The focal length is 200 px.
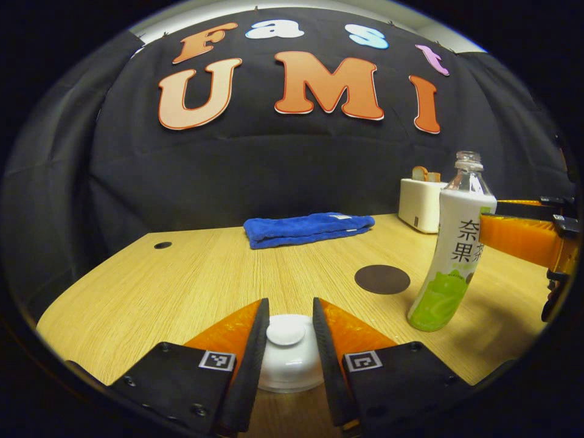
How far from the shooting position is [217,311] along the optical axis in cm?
24.6

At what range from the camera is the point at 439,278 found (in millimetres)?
146

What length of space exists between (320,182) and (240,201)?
0.907 ft

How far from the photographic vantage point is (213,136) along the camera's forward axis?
1.728 ft

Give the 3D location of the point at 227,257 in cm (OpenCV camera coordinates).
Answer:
(-15.6, 10.5, 44.2)

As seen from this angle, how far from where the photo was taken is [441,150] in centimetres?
55.2

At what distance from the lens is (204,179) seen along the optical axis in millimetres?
577

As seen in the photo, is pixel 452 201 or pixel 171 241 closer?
pixel 452 201

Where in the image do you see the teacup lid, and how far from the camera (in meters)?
[286, 331], 0.108 meters

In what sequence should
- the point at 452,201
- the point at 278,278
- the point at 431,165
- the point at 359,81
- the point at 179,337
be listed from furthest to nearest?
the point at 431,165 → the point at 359,81 → the point at 278,278 → the point at 179,337 → the point at 452,201

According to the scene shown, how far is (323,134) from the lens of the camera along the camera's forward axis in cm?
57.1

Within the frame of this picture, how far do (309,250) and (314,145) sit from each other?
0.376m

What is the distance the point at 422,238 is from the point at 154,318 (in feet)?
2.119

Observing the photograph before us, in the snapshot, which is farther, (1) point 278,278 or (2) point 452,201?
(1) point 278,278

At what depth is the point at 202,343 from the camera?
0.076m

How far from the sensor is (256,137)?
551 mm

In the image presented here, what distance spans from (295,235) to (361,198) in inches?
12.30

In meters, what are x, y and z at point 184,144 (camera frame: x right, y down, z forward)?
(-0.345, -0.275, 0.516)
